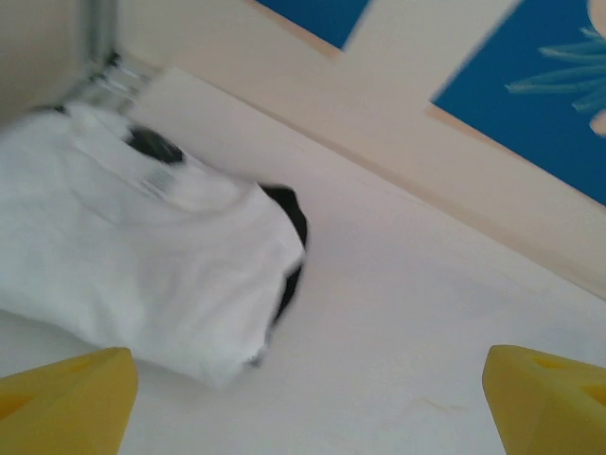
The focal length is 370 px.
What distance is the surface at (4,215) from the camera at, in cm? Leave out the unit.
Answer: 23.2
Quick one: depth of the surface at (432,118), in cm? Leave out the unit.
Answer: 46.9
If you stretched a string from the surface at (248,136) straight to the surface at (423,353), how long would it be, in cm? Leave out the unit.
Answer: 32.9
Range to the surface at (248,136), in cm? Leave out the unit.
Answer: 46.9
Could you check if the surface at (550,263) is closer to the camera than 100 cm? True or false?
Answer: True
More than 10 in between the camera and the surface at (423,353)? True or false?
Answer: True
